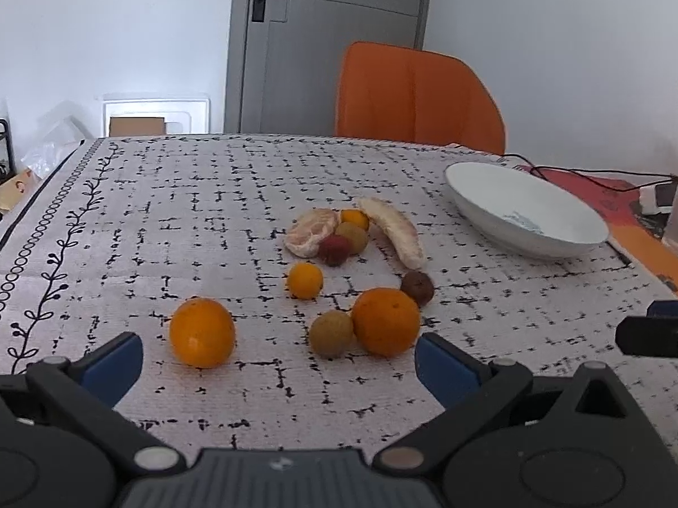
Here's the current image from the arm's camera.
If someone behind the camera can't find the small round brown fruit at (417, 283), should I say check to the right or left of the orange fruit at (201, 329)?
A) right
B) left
A

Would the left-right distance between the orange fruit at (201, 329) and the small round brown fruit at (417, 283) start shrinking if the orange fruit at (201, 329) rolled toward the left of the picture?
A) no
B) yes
A

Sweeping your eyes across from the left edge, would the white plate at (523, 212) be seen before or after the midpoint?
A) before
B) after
B

